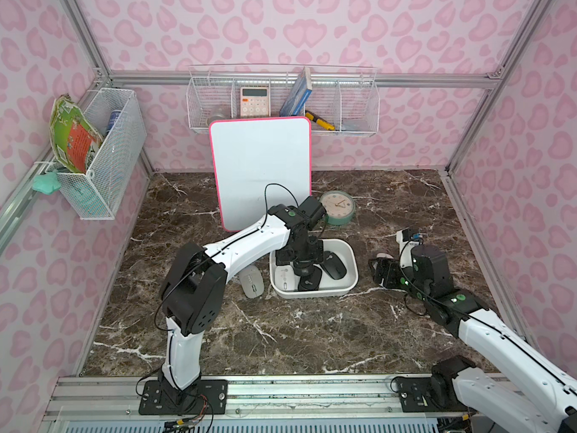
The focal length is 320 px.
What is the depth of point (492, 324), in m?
0.538
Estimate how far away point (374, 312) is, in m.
0.881
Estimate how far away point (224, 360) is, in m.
0.805
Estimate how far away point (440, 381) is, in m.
0.660
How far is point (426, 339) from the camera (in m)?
0.834
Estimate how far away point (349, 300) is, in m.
0.900
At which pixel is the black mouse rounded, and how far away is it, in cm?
(332, 265), 94.8 cm
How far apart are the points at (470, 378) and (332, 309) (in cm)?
35.5
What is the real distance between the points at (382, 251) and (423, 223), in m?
0.193
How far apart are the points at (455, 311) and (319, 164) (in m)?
0.787
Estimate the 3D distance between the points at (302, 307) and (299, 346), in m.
0.104
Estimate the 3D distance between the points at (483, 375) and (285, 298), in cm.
48.5
